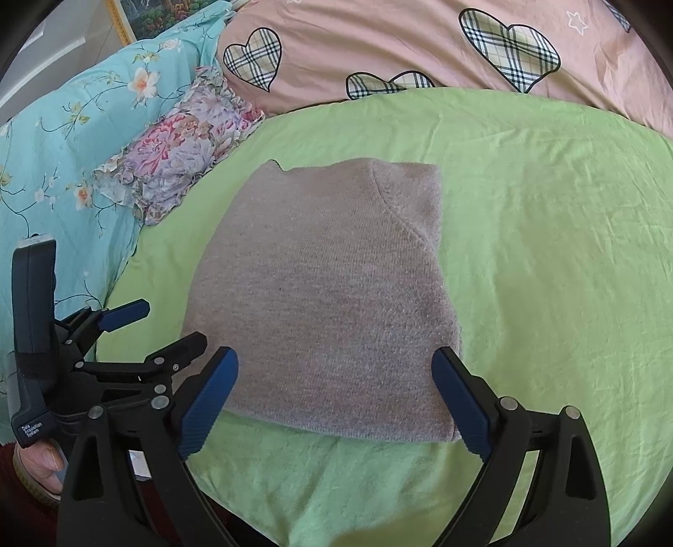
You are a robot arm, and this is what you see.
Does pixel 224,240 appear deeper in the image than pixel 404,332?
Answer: yep
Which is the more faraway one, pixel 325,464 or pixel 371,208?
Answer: Between pixel 325,464 and pixel 371,208, the one lying at greater depth is pixel 371,208.
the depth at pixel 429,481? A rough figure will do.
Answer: Pixel 429,481 is at a depth of 124 mm.
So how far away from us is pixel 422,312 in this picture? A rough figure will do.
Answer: Pixel 422,312 appears at a camera distance of 157 mm.
